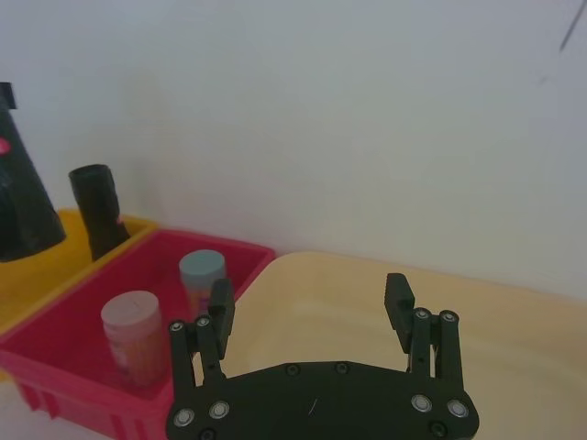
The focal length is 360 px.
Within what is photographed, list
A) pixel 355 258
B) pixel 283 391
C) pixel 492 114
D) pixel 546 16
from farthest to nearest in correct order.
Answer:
pixel 355 258 > pixel 492 114 > pixel 546 16 > pixel 283 391

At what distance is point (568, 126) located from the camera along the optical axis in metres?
0.301

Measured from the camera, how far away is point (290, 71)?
0.374 metres

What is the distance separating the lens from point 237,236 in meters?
0.481

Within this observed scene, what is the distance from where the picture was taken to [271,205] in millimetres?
447

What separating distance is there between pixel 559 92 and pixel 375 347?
297 millimetres

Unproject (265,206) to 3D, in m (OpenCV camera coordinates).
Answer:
(-0.037, -0.016, 0.451)

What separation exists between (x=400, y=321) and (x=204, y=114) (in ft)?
1.157

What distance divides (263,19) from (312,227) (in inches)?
9.18

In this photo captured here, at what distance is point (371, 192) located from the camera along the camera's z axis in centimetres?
39.9

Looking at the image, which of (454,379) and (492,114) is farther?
(492,114)

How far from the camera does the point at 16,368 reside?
283mm

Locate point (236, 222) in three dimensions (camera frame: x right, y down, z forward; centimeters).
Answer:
(-7.7, 0.4, 47.3)

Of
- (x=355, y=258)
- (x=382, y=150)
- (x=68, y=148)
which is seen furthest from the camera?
(x=68, y=148)

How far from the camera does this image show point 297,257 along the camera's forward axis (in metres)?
0.428

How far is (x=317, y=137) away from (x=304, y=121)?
0.022 metres

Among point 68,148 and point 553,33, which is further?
point 68,148

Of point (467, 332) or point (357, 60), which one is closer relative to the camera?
point (357, 60)

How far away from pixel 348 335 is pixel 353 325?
1.5 centimetres

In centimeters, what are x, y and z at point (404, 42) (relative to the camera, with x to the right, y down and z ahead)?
(9.9, -15.9, 32.2)

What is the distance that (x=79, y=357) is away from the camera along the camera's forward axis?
14.83 inches

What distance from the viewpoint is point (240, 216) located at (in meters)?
0.467

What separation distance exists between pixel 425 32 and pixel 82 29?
396 mm
